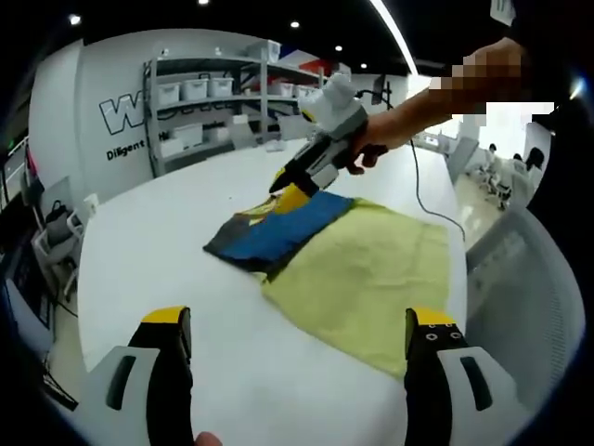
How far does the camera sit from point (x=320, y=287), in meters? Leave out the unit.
0.26
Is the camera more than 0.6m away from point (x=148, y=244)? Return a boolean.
False
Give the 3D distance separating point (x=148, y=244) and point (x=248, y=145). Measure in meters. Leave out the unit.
2.13
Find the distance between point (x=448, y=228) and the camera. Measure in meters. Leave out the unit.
0.39
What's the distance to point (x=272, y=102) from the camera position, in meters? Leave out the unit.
3.09
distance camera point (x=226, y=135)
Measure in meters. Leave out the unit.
2.15
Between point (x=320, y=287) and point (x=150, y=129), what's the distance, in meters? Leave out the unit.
2.64
